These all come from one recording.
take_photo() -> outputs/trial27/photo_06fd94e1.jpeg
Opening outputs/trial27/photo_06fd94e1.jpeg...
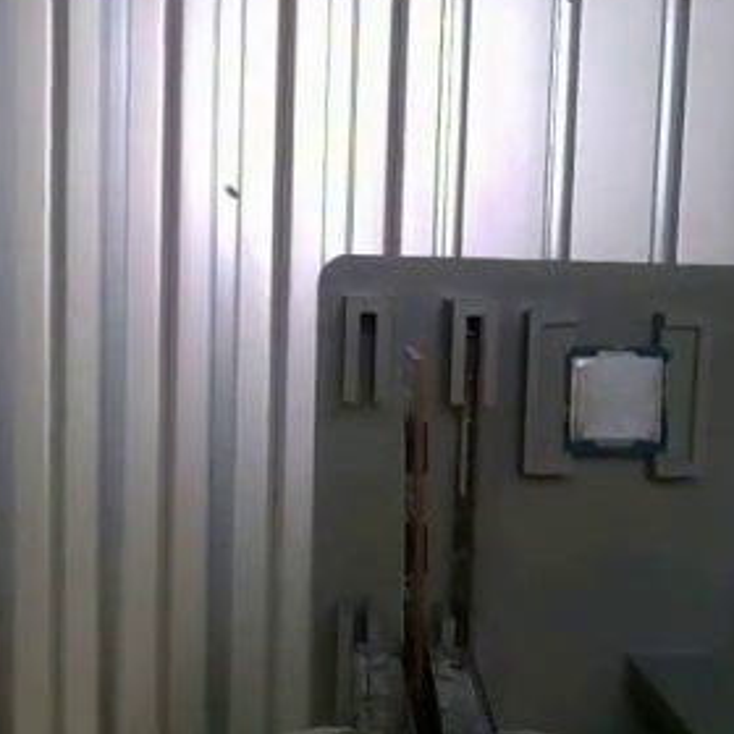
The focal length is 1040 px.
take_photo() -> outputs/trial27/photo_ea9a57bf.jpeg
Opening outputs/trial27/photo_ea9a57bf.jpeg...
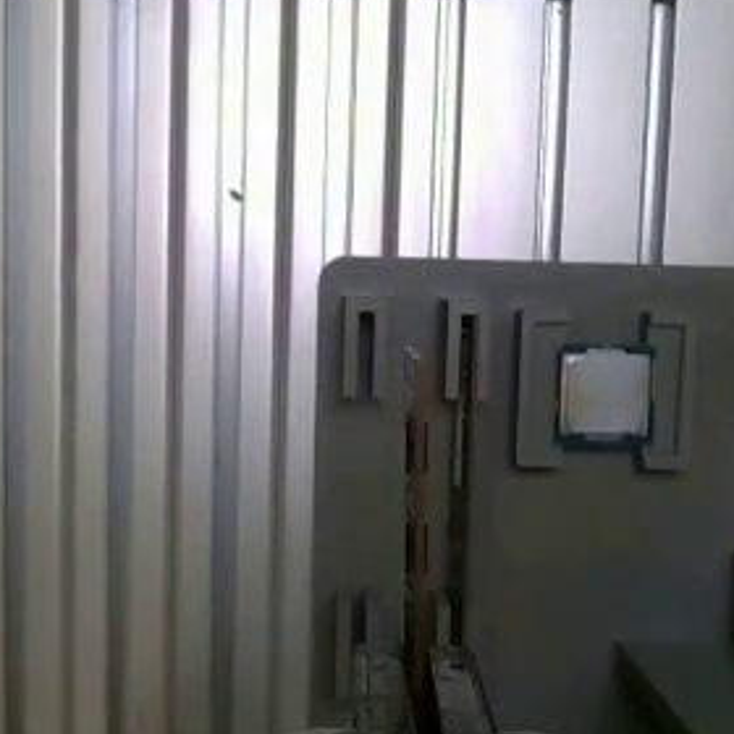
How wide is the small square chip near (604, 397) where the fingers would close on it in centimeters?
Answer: 3.3
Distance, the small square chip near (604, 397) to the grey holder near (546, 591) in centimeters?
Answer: 7.8
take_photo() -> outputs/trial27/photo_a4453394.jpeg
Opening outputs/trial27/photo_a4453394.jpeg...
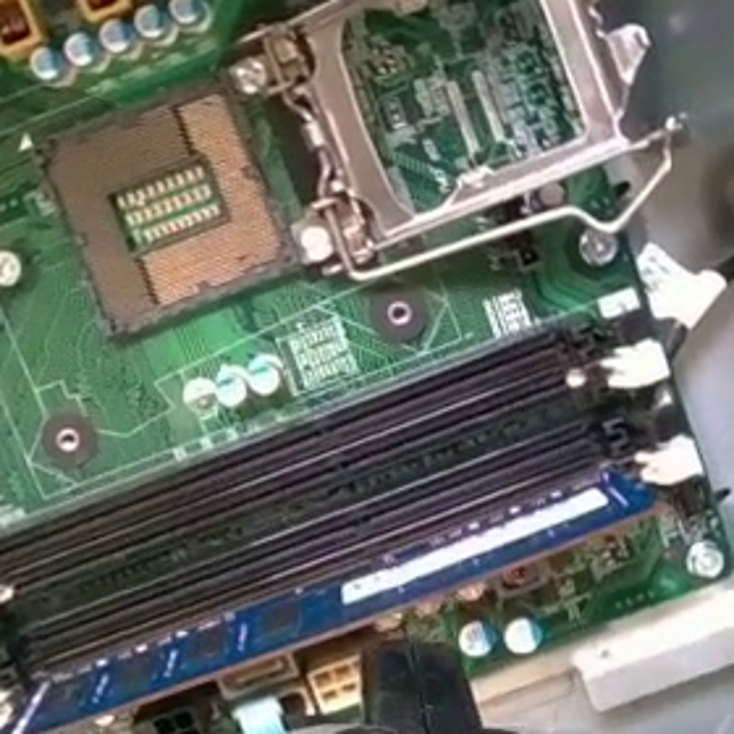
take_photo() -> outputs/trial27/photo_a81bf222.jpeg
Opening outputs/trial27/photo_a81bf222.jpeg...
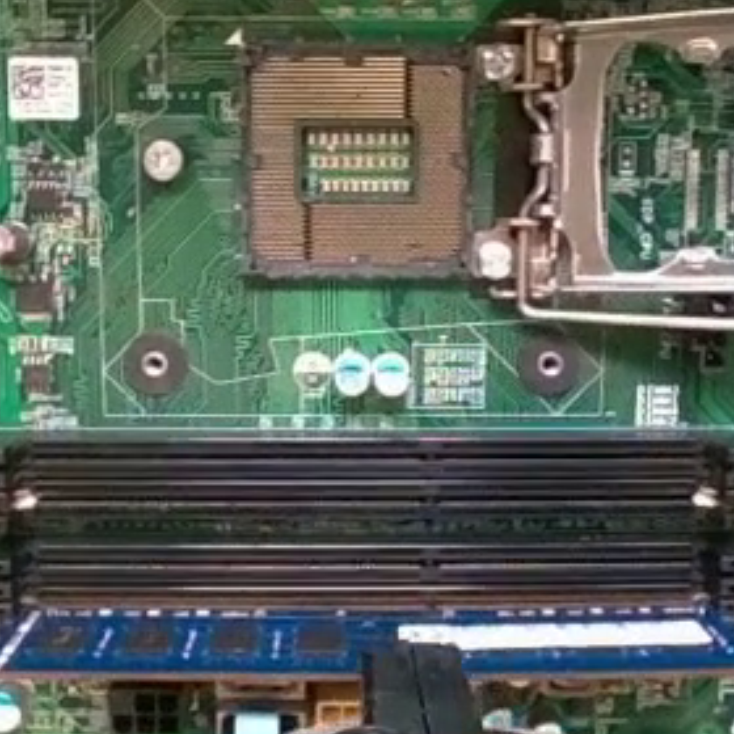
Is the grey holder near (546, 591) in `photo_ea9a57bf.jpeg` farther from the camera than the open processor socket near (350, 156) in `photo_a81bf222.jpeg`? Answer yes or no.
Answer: yes
